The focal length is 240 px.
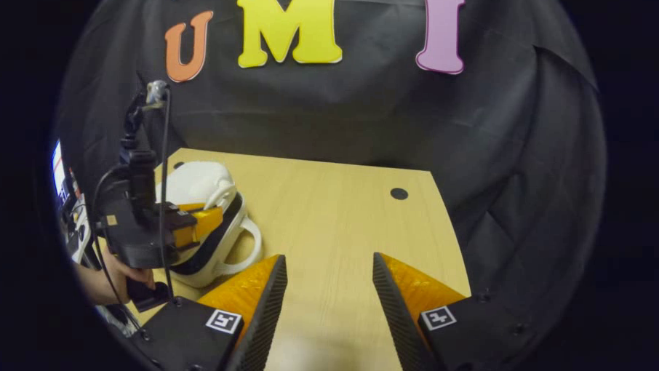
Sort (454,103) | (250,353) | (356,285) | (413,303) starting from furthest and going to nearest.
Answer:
(454,103) → (356,285) → (413,303) → (250,353)

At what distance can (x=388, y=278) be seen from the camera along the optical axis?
0.396 ft

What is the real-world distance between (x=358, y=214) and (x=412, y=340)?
1.891ft

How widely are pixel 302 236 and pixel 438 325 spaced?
52.3cm

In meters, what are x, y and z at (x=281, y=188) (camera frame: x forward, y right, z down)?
(0.740, -0.151, 0.008)

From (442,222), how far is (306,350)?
51.2 cm

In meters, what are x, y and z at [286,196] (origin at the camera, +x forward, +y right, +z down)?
(0.707, -0.127, 0.035)

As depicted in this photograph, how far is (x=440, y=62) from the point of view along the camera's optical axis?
581 mm

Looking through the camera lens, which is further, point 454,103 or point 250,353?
point 454,103

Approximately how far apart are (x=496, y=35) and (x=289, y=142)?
2.825 ft

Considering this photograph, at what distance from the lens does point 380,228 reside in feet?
1.972

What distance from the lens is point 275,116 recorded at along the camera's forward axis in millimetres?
791

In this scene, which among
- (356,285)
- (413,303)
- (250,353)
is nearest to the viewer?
(250,353)

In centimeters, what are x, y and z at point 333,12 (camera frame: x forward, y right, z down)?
(53.6, 1.5, -58.6)

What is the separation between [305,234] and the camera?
1.899ft

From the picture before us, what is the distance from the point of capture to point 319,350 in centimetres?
33.0

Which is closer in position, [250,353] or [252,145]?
[250,353]

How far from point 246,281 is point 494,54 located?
88.6 centimetres

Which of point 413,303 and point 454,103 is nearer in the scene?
point 413,303

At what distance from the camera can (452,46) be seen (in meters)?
0.538

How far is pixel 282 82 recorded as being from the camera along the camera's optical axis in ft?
2.329

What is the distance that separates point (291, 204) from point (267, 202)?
72mm

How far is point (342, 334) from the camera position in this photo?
362 millimetres
